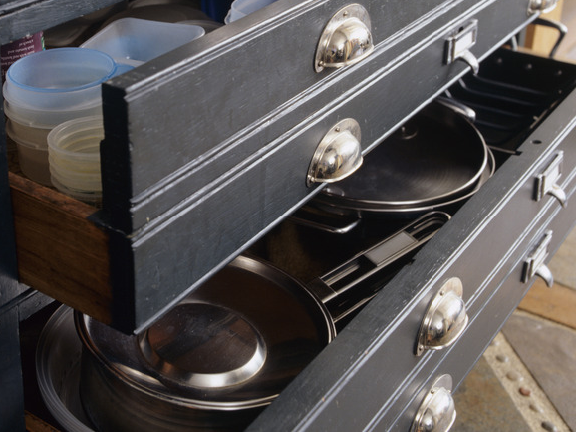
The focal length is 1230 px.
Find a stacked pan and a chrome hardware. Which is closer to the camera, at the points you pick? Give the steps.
Stacked pan: pixel (413, 170), depth: about 150.4 cm
Chrome hardware: pixel (443, 318), depth: about 118.2 cm
Depths: 118.2 < 150.4
Closer: chrome hardware
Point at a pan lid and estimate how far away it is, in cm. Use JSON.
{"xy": [219, 340], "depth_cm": 120.4}
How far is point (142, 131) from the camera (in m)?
0.877
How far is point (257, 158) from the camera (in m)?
1.007
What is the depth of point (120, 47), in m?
1.152
